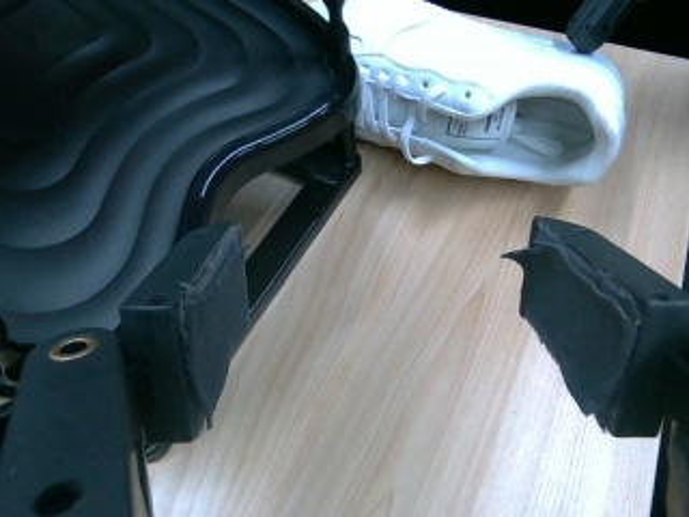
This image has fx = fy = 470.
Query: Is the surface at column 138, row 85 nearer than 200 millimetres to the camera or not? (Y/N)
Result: N
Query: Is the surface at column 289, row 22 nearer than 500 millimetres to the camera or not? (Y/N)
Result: Y
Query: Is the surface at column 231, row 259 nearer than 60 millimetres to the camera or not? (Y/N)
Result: N
